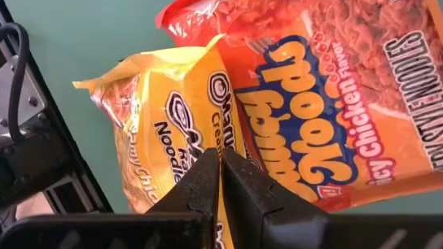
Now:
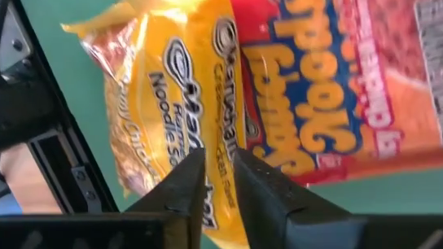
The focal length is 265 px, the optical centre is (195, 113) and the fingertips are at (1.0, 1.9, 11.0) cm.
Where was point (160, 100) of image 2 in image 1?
[166, 146]
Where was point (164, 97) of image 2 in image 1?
[169, 143]
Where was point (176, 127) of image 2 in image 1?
[182, 170]
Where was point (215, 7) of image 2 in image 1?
[207, 64]
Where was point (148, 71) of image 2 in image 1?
[153, 121]
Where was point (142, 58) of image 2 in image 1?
[146, 110]
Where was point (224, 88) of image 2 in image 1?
[223, 132]
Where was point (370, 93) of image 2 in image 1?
[358, 127]
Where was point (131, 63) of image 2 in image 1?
[137, 114]
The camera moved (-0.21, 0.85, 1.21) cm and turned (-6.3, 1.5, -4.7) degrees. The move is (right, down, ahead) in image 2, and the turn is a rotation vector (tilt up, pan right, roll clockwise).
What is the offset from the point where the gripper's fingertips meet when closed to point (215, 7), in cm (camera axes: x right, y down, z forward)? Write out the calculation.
Match in image 1: (207, 64)
Lens distortion: small
With the camera's turn undone = (207, 64) rotated by (6.3, -1.5, 4.7) degrees = (206, 34)
Shift in y = 34 - 7 = 27 px
Pixels from centre = 34 - 113 = -79 px
Depth = (focal length * move down - pixels from centre * move ahead) / shift = (265 * 0.85 - (-79) * 1.21) / 27 = (225.25 - (-95.59)) / 27 = 320.84 / 27 = 11.9 cm
Right of the camera = (x - centre x) * depth / focal length = (215 - 195) * 11.9 / 265 = 0.9 cm
Down from the camera = (y - centre y) * depth / focal length = (7 - 113) * 11.9 / 265 = -4.8 cm
Offset = (right, down, depth) - fingertips = (0.9, -4.8, 11.9) - (1.0, 1.9, 11.0) = (-0.1, -6.7, 0.9) cm
If I closed now, would that point be between the fingertips? no
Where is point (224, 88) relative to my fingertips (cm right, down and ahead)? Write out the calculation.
Match in image 1: (223, 132)
Lens distortion: small
With the camera's turn undone = (223, 132) rotated by (6.3, -1.5, 4.7) degrees = (215, 105)
Shift in y = 105 - 88 = 17 px
Pixels from centre = 105 - 113 = -8 px
Depth = (focal length * move down - pixels from centre * move ahead) / shift = (265 * 0.85 - (-8) * 1.21) / 17 = (225.25 - (-9.68)) / 17 = 234.93 / 17 = 13.8 cm
Right of the camera = (x - centre x) * depth / focal length = (224 - 195) * 13.8 / 265 = 1.5 cm
Down from the camera = (y - centre y) * depth / focal length = (88 - 113) * 13.8 / 265 = -1.3 cm
Offset = (right, down, depth) - fingertips = (1.5, -1.3, 13.8) - (1.0, 1.9, 11.0) = (0.5, -3.2, 2.8) cm
If I closed now, would that point be between the fingertips? no
